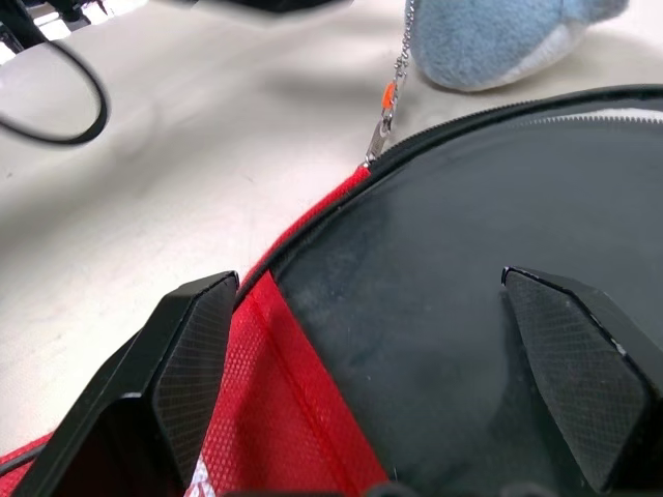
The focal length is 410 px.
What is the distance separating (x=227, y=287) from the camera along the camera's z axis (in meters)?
0.094

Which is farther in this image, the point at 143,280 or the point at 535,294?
the point at 143,280

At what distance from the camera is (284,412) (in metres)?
0.096

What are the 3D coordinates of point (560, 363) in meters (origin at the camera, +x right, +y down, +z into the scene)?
(0.045, 0.022, 0.078)

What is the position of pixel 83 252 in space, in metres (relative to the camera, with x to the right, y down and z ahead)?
(-0.103, 0.001, 0.172)

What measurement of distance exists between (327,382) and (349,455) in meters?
0.017

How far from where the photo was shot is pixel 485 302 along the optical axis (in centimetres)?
10.9

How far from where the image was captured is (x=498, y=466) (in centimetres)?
8.7

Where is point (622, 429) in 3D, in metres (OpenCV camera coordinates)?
(0.046, 0.028, 0.063)

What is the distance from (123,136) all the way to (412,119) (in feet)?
0.523

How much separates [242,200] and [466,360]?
11.2 centimetres

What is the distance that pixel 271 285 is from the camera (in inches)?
4.60

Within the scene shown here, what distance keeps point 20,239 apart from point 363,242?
16.1 centimetres

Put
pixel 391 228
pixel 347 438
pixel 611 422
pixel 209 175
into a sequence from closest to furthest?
pixel 611 422
pixel 347 438
pixel 391 228
pixel 209 175

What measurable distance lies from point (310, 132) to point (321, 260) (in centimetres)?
9.0

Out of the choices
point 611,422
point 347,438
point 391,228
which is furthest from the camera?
point 391,228

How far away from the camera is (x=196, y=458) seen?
7.4cm

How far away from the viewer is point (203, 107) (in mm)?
234

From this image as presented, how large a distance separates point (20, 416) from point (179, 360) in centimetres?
9.6

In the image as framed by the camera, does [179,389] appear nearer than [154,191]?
Yes

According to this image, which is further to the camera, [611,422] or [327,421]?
[327,421]

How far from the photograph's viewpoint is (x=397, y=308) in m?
0.114

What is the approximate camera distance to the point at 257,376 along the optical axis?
0.102 m
